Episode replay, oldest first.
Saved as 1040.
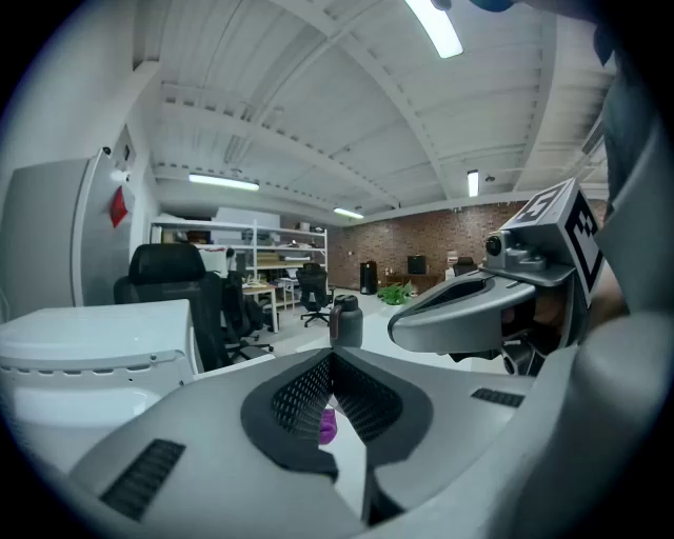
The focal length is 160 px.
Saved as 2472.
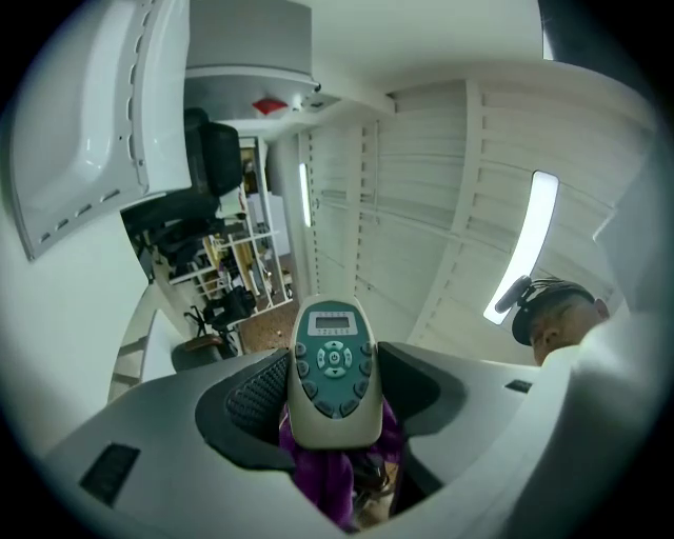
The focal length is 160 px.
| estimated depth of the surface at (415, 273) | 7 feet |
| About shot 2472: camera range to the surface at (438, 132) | 4 feet |
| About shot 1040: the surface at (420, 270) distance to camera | 14 feet |
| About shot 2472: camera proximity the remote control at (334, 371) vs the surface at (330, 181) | the remote control at (334, 371) |
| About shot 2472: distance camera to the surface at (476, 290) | 4 feet |
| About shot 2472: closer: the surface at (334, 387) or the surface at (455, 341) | the surface at (334, 387) |
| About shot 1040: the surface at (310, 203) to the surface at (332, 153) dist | 7 feet |
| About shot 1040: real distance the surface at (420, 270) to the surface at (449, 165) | 9 feet |
